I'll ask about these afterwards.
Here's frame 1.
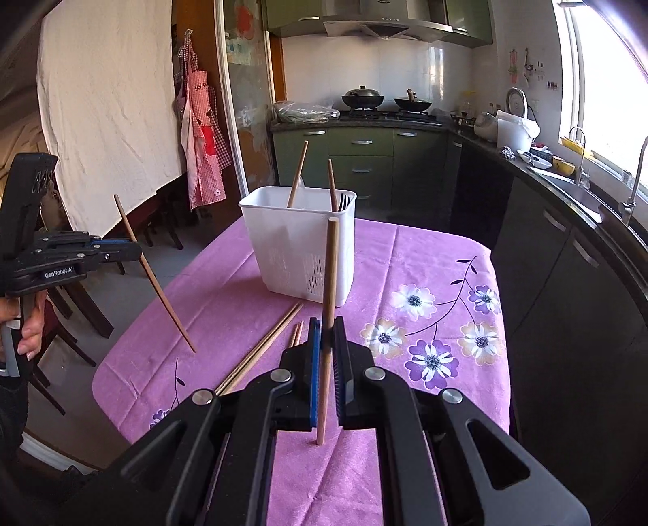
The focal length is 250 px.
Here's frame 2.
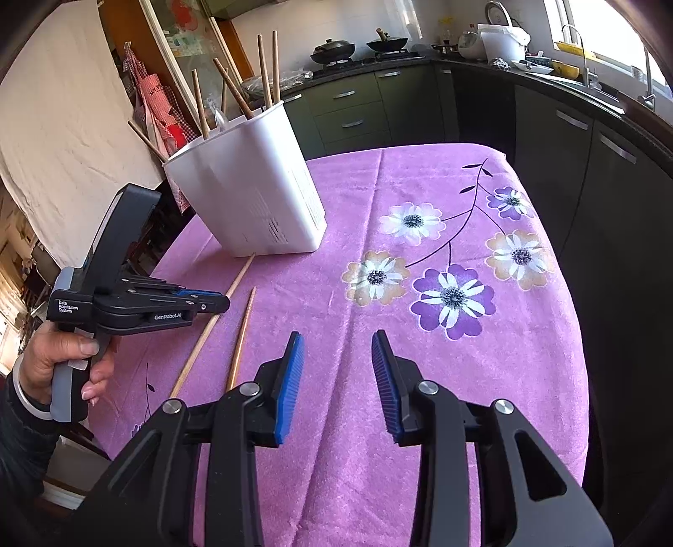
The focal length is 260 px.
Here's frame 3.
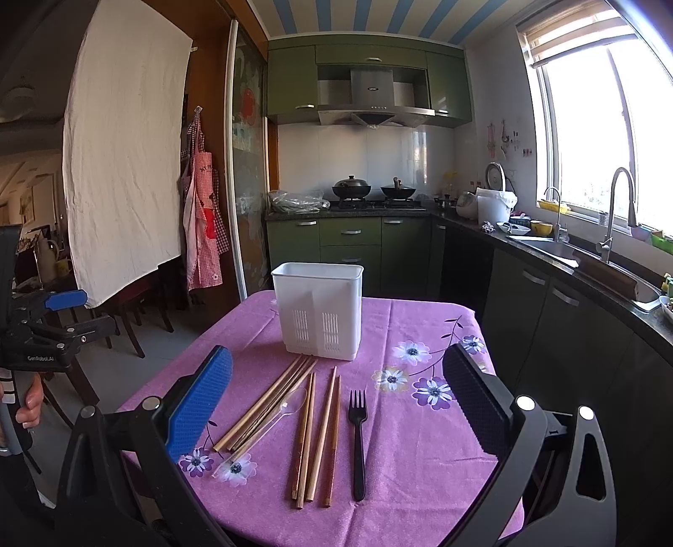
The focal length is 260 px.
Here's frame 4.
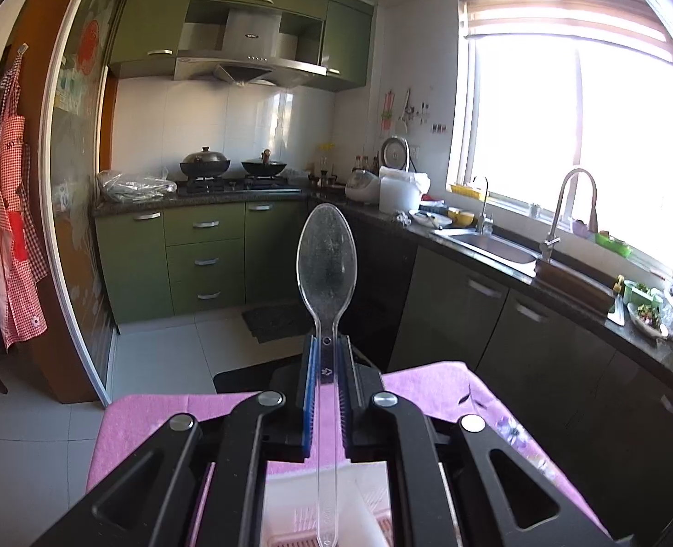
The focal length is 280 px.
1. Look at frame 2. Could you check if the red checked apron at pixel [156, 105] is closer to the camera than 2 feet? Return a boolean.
false
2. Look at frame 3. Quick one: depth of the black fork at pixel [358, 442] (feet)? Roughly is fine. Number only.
1
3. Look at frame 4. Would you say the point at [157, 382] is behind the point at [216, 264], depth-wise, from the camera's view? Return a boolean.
false
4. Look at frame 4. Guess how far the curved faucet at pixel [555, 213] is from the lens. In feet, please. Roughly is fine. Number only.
3
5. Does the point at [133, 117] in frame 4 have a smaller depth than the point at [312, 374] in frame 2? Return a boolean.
false
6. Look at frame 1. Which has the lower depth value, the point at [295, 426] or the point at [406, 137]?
point at [295, 426]
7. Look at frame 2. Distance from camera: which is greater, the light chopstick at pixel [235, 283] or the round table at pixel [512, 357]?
light chopstick
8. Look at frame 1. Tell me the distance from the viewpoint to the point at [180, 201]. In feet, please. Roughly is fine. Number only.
7
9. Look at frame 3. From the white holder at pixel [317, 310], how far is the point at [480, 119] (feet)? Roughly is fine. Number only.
7
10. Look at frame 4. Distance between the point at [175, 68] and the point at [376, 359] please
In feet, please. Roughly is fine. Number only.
7
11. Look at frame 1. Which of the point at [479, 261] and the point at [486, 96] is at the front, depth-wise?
point at [479, 261]
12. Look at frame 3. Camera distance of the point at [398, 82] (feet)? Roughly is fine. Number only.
6
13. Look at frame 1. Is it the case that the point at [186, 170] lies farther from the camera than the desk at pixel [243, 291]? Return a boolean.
true
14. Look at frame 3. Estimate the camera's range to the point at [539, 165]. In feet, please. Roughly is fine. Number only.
4
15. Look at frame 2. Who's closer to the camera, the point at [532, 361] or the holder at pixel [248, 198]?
point at [532, 361]
